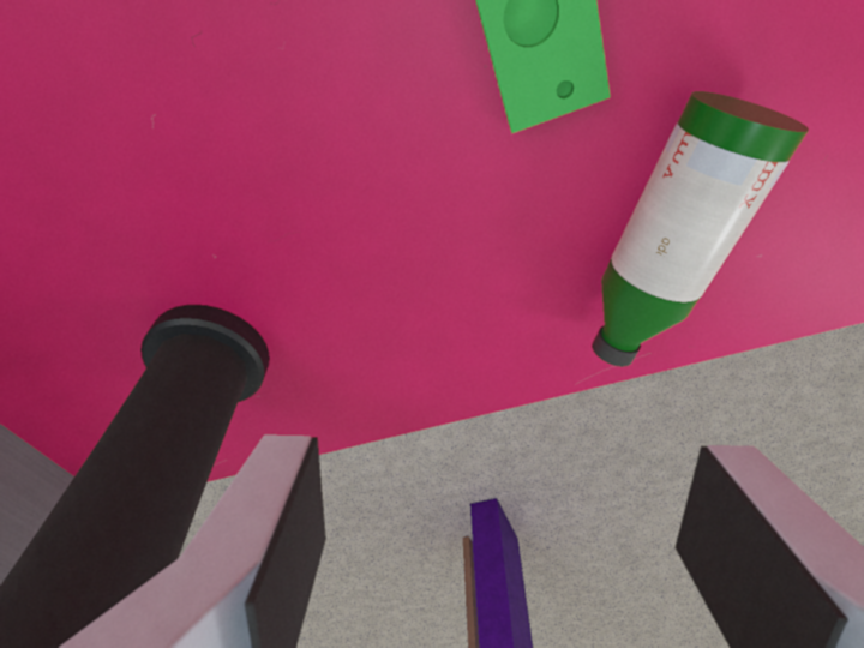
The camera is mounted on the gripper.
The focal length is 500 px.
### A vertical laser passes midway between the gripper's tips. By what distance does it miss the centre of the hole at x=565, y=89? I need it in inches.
2.3 inches

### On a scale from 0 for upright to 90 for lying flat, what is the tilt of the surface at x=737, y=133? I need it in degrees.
59 deg

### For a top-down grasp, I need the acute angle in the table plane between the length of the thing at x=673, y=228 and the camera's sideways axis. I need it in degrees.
79 deg

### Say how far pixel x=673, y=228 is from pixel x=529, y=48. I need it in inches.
4.7 inches

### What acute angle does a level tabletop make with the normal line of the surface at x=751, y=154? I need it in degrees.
80 deg

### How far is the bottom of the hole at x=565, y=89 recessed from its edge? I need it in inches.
0.2 inches

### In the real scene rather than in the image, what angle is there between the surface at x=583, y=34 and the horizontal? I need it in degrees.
0 deg

